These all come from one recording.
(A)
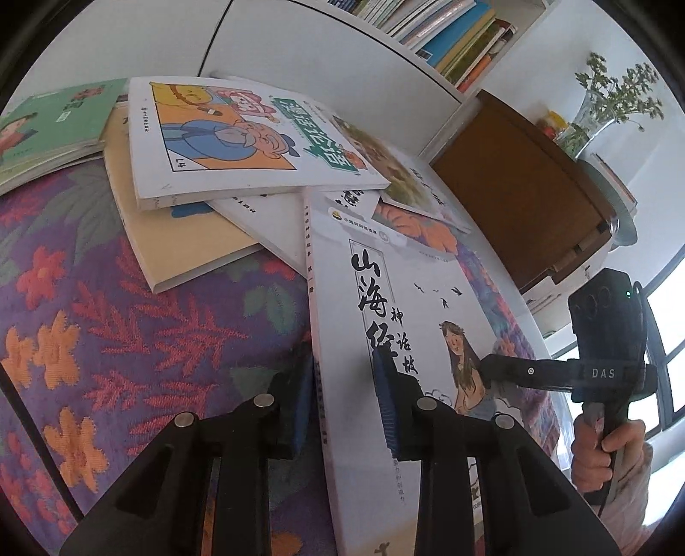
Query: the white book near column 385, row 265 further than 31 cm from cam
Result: no
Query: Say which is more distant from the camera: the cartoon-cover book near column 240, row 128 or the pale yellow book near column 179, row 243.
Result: cartoon-cover book
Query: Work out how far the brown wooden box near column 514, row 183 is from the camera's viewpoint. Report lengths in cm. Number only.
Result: 37.8
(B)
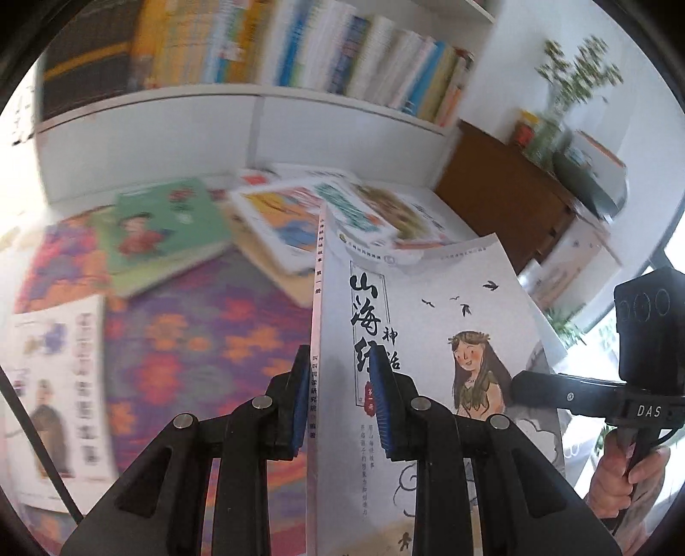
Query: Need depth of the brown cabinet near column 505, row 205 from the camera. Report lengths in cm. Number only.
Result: 50.0
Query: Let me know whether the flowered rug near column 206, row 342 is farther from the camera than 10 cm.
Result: yes
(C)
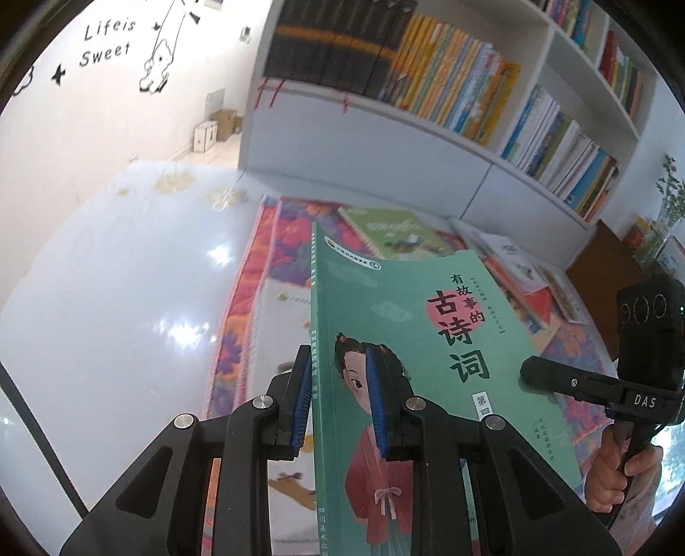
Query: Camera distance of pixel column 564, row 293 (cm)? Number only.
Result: 49.6
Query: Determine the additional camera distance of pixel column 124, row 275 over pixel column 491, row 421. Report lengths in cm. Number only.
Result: 16.6
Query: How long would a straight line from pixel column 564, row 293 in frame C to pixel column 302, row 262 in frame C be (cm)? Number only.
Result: 64.8
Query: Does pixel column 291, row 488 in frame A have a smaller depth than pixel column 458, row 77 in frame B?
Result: yes
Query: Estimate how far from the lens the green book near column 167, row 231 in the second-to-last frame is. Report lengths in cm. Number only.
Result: 27.8
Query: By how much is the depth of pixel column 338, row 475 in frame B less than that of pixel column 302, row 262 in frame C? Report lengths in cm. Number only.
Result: 21.1
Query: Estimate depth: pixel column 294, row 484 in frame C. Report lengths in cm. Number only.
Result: 12.8
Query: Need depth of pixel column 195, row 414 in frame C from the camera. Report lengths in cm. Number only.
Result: 16.8
